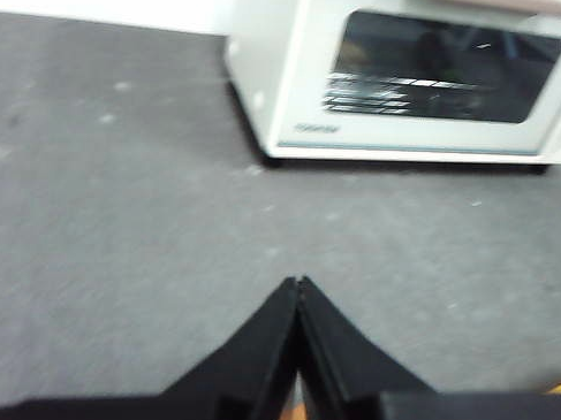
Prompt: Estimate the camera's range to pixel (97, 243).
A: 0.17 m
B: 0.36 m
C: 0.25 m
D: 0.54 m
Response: B

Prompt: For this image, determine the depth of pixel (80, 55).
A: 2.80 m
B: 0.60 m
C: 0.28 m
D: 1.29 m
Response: B

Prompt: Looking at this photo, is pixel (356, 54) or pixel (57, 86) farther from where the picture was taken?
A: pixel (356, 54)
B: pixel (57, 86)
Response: B

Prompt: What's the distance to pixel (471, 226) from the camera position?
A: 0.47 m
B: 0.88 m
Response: A

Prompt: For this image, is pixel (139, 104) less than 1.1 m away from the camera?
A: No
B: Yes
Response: B

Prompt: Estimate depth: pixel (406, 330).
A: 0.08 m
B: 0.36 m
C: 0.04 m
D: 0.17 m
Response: B

